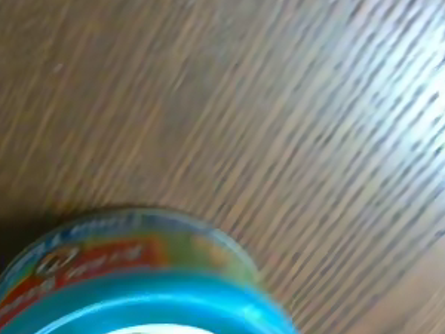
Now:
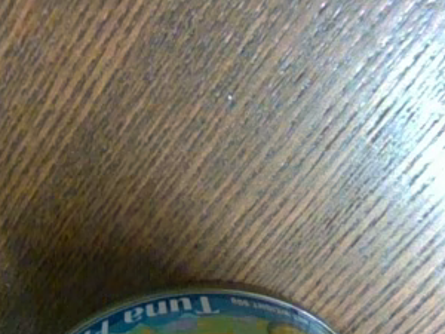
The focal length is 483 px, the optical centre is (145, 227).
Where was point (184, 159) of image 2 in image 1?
[33, 122]
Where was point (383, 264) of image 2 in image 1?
[213, 188]
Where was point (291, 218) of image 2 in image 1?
[130, 159]
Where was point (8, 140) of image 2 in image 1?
out of view
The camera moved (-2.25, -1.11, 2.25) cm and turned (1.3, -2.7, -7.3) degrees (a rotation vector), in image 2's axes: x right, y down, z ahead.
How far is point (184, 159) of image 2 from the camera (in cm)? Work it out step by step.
Match in image 1: (33, 122)
Lens distortion: small
With the camera's turn undone = (33, 122) rotated by (-1.3, 2.7, 7.3) degrees = (70, 123)
Parallax in x = 70 - 184 = -114 px
Pixels from centre = 70 - 145 = -75 px
Depth = (focal length * move right - pixels from centre * move ahead) / parallax = (483 * (-2.25) - (-75) * 2.25) / (-114) = (-1086.75 - (-168.75)) / (-114) = -918 / (-114) = 8.1 cm
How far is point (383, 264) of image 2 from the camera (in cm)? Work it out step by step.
Match in image 1: (213, 188)
Lens distortion: small
With the camera's turn undone = (213, 188) rotated by (-1.3, 2.7, 7.3) degrees = (240, 209)
Parallax in x = 240 - 383 = -143 px
Pixels from centre = 240 - 145 = 95 px
Depth = (focal length * move right - pixels from centre * move ahead) / parallax = (483 * (-2.25) - 95 * 2.25) / (-143) = (-1086.75 - 213.75) / (-143) = -1300.5 / (-143) = 9.1 cm
